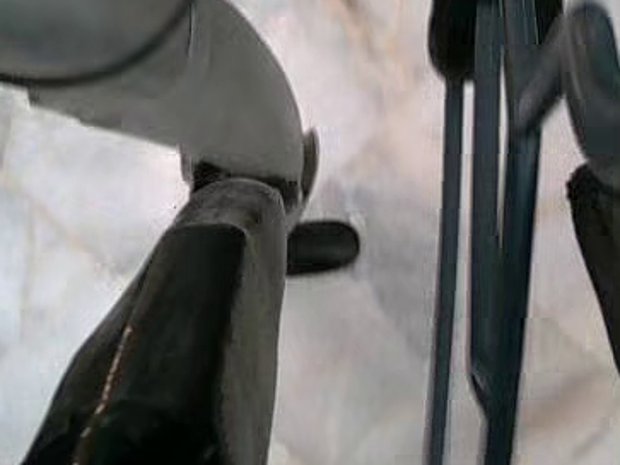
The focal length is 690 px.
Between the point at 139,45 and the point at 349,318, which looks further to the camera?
the point at 349,318

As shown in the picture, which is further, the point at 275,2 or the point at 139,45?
the point at 275,2

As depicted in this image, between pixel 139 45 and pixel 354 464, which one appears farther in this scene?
pixel 354 464

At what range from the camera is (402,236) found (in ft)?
2.82

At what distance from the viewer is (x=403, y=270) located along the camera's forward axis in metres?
0.84

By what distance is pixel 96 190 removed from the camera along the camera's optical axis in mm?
953

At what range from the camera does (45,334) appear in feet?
2.94

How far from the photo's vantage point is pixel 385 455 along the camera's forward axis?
772mm

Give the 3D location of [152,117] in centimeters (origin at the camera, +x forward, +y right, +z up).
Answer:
(35.4, -7.8, 5.8)

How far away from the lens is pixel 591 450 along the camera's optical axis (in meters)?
0.74

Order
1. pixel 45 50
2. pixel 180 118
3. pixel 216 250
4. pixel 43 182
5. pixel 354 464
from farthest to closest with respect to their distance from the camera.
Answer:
1. pixel 43 182
2. pixel 354 464
3. pixel 180 118
4. pixel 45 50
5. pixel 216 250

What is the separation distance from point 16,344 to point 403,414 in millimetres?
489

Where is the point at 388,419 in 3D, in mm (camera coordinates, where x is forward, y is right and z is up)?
(784, 91, -215)

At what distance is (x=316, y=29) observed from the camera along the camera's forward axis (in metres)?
0.99

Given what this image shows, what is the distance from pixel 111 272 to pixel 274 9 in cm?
43.9

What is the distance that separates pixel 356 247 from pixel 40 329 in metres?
0.41

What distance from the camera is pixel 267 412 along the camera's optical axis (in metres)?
0.08

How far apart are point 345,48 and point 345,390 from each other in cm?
47.5

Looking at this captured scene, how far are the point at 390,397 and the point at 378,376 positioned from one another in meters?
0.03

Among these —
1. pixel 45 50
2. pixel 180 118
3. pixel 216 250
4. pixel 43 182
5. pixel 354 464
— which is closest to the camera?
pixel 216 250

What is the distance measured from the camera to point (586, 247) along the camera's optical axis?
0.300ft

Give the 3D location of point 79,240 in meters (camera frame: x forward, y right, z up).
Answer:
(0.932, -0.297, -0.010)
